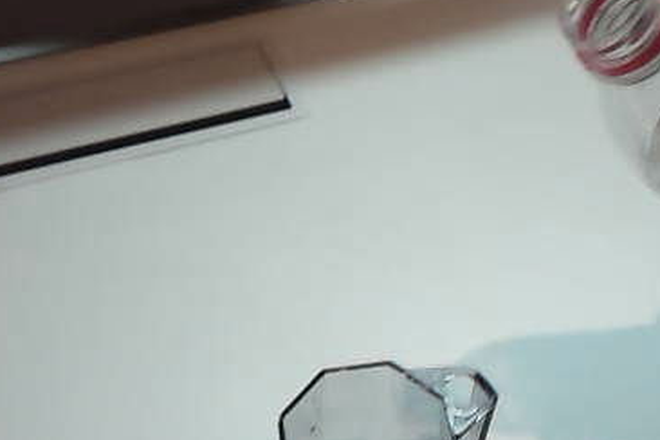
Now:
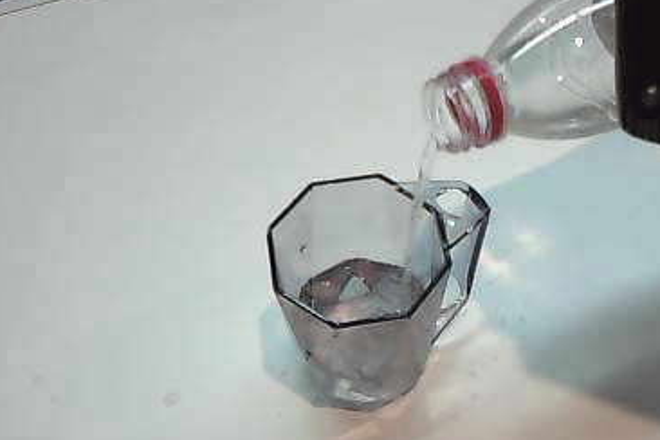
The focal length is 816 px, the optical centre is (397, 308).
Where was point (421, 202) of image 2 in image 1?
[429, 390]
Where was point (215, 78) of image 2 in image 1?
[228, 247]
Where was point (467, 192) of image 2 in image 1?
[475, 378]
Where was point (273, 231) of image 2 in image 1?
[284, 418]
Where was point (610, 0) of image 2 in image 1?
moved
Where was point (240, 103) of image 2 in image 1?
[252, 272]
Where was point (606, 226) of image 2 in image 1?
[609, 396]
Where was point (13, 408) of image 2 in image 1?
out of view
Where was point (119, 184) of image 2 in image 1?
[132, 353]
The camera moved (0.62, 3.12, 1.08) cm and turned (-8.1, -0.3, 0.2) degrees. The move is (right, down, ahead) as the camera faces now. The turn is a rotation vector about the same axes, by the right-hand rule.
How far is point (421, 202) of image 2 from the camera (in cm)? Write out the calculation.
Match in image 1: (429, 390)
Lens distortion: small
Corrected for the turn = (429, 390) rotated by (8.1, 0.3, -0.2) degrees = (433, 274)
Parallax in y = 274 − 202 = 72 px
Pixels from centre = 274 − 308 = -34 px
Depth = (focal length × move down − pixels from centre × move ahead) ÷ parallax = (816 × 3.12 − (-34) × 1.08) ÷ 72 = (2545.92 − (-36.72)) ÷ 72 = 2582.64 ÷ 72 = 35.9 cm
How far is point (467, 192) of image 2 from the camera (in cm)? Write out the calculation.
Match in image 1: (475, 378)
Lens distortion: small
Corrected for the turn = (475, 378) rotated by (8.1, 0.3, -0.2) degrees = (479, 262)
Parallax in y = 262 − 192 = 70 px
Pixels from centre = 262 − 308 = -46 px
Depth = (focal length × move down − pixels from centre × move ahead) ÷ parallax = (816 × 3.12 − (-46) × 1.08) ÷ 70 = (2545.92 − (-49.68)) ÷ 70 = 2595.6 ÷ 70 = 37.1 cm
